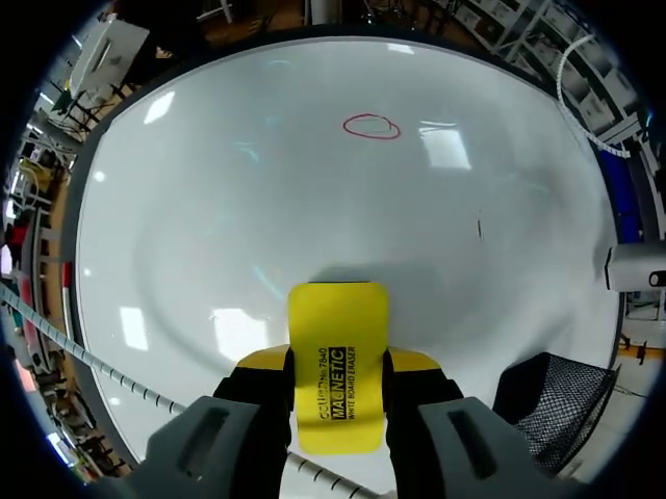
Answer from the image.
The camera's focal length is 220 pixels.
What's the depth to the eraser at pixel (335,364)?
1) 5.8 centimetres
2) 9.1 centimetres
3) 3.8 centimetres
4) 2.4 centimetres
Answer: 2
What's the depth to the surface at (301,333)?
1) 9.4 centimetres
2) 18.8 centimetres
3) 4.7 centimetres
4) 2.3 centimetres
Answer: 1
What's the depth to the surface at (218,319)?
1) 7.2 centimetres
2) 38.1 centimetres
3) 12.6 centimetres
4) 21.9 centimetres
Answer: 3
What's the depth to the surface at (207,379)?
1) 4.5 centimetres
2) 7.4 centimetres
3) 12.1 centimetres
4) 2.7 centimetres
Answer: 3
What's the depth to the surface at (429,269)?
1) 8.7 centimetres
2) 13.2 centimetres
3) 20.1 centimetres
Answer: 2
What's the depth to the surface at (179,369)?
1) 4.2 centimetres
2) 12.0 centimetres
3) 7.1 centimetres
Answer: 2
